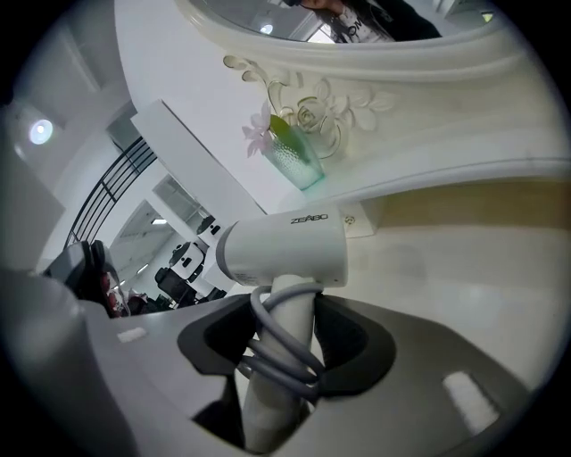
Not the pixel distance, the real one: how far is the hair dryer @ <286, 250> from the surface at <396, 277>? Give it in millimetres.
129
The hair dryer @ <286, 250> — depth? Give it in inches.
3.6
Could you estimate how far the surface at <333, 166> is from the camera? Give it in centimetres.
22.5
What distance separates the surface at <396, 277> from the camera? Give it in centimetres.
11.8
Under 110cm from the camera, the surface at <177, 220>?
no
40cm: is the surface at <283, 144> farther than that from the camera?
no
